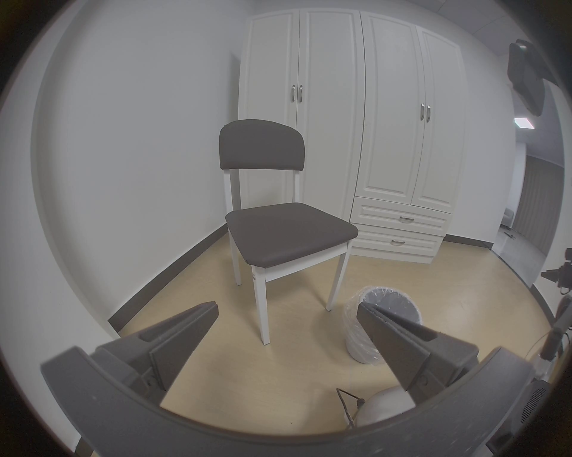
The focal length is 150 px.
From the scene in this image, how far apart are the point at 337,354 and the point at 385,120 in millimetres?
1209

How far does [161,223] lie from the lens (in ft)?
2.282

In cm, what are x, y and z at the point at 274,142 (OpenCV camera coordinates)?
(-4.8, -36.4, 59.9)

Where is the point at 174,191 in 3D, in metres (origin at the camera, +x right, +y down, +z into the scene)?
(-0.637, -0.215, 0.750)

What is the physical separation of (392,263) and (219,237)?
140.1 centimetres

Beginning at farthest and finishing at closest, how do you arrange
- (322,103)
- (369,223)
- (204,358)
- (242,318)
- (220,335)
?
(369,223) > (322,103) > (242,318) > (220,335) > (204,358)

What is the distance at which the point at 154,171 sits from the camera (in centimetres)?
60.2

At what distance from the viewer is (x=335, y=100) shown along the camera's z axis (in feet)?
2.331

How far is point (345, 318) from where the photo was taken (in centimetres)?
46.4

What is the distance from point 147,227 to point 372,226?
1337mm

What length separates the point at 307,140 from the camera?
2.797ft

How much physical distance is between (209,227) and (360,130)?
4.015ft

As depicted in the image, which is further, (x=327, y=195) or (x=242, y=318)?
(x=327, y=195)

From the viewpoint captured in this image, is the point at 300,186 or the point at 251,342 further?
the point at 300,186

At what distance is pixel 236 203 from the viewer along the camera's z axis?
1318 mm

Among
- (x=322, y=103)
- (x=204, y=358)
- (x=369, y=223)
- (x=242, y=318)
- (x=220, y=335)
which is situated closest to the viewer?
(x=204, y=358)

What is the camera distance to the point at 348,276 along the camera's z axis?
90.0 cm

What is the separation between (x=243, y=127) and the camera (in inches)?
20.43

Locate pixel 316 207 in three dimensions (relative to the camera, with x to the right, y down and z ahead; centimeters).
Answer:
(20.8, -14.5, 102.3)

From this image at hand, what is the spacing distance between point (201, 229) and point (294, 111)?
1000 mm

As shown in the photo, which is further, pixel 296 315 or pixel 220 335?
pixel 296 315

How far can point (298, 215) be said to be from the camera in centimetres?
58.4

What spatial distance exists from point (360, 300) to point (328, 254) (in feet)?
0.644
